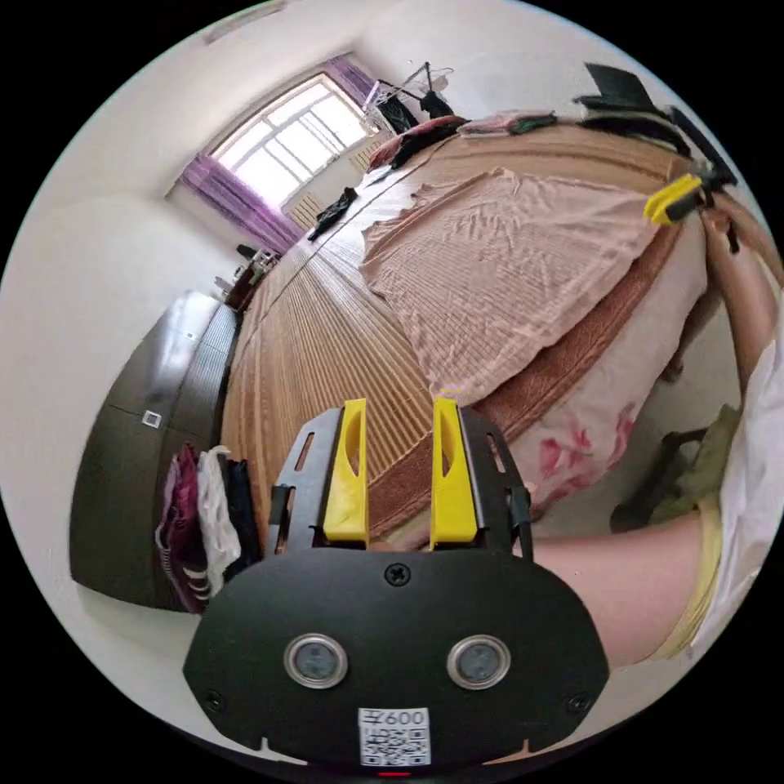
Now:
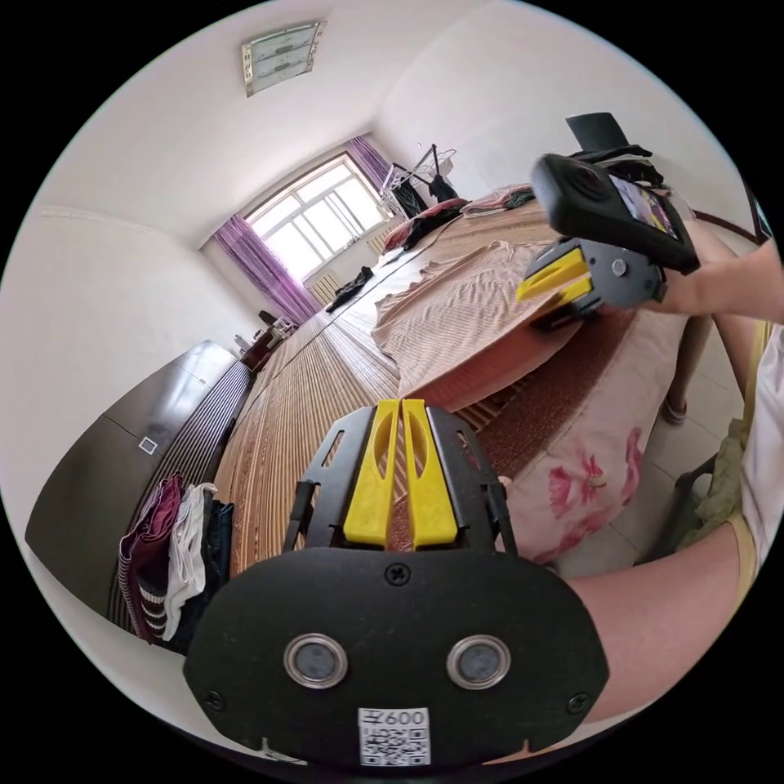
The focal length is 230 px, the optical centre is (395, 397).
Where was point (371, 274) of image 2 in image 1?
[356, 196]
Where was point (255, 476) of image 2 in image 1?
[261, 431]
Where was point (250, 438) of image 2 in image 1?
[248, 389]
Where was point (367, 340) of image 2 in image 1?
[356, 275]
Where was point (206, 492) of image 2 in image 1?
[219, 456]
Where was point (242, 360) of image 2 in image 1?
[226, 302]
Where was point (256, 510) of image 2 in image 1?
[269, 467]
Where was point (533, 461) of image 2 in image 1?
[527, 431]
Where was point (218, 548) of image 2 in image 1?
[241, 507]
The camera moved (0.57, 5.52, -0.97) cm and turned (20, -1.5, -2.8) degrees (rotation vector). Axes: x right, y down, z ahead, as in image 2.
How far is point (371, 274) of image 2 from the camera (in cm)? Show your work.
Match in image 1: (356, 196)
Lens distortion: too large to triangulate
Depth by eye ≈ 164.9 cm
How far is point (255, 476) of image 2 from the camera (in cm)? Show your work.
Match in image 1: (261, 431)
Lens distortion: too large to triangulate
Depth by eye ≈ 55.1 cm
